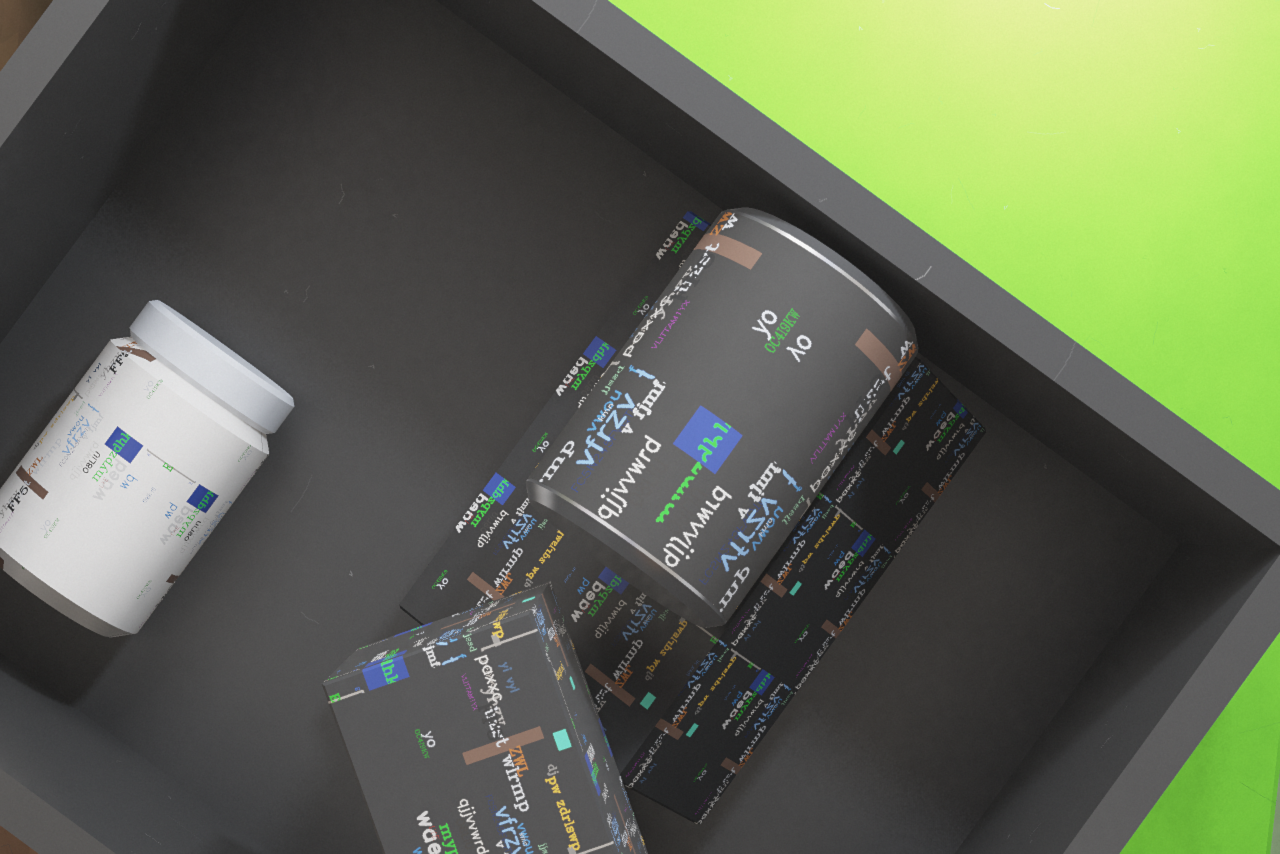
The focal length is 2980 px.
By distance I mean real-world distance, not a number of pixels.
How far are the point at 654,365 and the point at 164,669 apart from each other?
0.833ft

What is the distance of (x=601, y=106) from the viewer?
1.002 m

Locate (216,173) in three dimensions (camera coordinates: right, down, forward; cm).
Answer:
(-14.8, -8.9, 104.2)

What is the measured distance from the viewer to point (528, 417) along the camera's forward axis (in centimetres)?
103.9

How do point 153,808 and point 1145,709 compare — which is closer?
point 1145,709

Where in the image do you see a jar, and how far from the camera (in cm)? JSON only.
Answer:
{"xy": [136, 471], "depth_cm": 97.3}

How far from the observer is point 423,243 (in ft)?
3.415

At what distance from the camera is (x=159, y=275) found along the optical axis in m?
1.041

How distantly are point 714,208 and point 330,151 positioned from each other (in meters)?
0.136

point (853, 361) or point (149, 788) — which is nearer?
point (853, 361)

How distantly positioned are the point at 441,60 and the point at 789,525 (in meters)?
0.247

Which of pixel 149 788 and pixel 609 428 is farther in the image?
pixel 149 788

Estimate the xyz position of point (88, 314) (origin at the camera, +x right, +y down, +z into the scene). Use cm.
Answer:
(-19.3, -3.9, 104.0)

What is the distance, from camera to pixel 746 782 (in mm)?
1036

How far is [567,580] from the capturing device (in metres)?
0.956

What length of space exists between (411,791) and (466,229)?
257 mm

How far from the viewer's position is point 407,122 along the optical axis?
1.042m

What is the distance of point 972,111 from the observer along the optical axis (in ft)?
3.433
